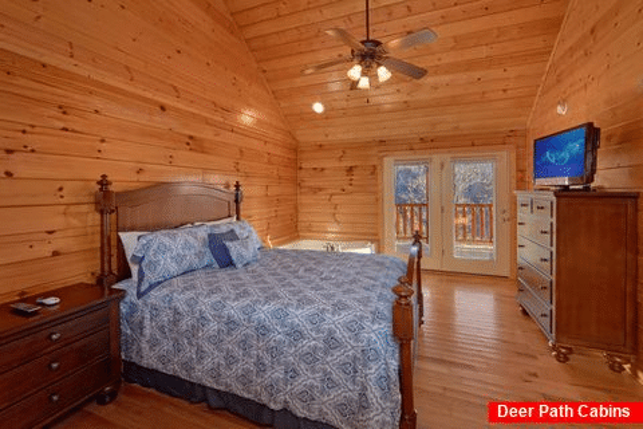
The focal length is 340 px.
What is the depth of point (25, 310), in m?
1.842
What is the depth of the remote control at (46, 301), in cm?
196.8
